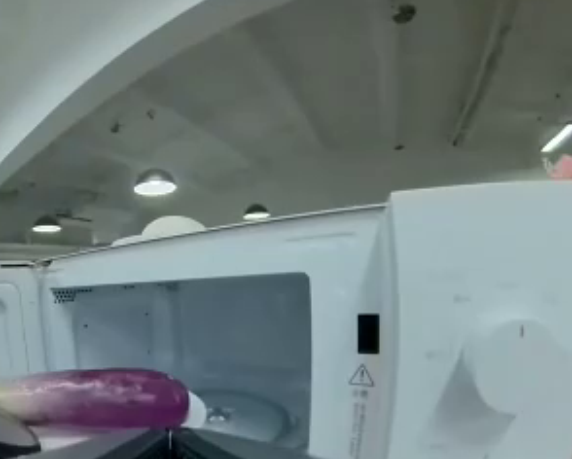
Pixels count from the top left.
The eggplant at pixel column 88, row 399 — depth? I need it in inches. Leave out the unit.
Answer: 4.6
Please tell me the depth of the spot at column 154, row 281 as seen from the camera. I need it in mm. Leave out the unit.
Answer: 209
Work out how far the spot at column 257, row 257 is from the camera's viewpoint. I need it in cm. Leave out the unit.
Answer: 18.8
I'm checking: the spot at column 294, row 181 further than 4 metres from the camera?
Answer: yes
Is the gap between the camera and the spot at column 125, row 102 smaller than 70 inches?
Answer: no
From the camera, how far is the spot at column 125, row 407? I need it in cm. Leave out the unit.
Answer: 12.4
